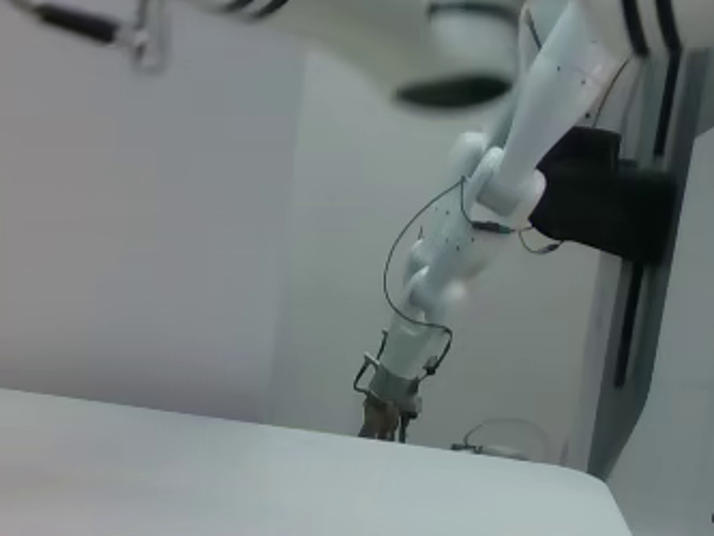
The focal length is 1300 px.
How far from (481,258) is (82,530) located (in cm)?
128.4

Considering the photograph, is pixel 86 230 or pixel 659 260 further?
pixel 659 260

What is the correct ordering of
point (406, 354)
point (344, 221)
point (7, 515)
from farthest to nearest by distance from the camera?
point (344, 221) → point (406, 354) → point (7, 515)

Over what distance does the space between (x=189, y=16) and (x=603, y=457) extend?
1480 mm

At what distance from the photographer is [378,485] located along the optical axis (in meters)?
0.69

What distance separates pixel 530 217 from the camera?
6.506ft

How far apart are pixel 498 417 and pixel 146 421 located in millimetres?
1779

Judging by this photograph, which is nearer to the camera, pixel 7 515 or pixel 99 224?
pixel 7 515

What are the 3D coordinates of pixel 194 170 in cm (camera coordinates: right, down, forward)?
(-9.9, -5.9, 78.8)

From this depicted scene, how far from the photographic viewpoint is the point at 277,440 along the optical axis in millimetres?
741

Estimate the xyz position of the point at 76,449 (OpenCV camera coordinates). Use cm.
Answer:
(-14.8, 9.6, 67.9)

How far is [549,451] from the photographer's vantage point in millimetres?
2486

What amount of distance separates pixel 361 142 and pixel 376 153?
0.116 feet

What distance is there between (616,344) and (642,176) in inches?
10.92

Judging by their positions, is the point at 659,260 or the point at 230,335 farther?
the point at 659,260

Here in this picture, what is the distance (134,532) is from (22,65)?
32.6cm

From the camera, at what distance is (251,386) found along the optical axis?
0.81m

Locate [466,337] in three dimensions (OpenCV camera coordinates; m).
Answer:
(0.203, 0.130, 2.446)

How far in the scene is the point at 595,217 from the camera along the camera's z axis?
1.99 m

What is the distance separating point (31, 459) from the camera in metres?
0.66

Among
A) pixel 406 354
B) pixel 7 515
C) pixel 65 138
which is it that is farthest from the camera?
pixel 406 354

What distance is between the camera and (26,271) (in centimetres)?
79.3

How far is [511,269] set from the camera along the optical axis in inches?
95.84
